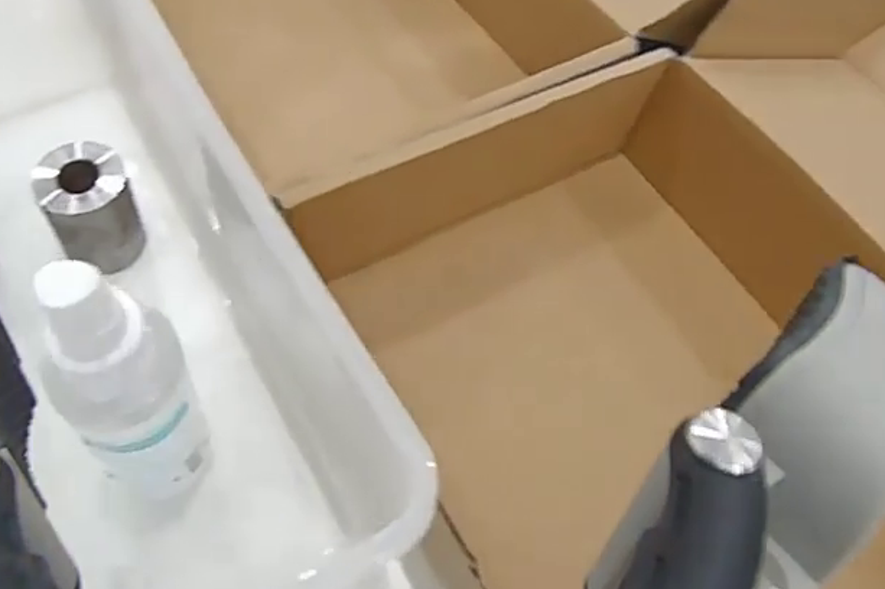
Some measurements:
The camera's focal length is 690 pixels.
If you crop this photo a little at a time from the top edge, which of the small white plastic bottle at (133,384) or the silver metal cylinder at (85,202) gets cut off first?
the silver metal cylinder
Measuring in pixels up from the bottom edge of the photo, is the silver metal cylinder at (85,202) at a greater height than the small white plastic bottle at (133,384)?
yes
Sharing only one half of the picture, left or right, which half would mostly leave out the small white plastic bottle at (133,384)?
right
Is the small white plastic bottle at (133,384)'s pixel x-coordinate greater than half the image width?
no
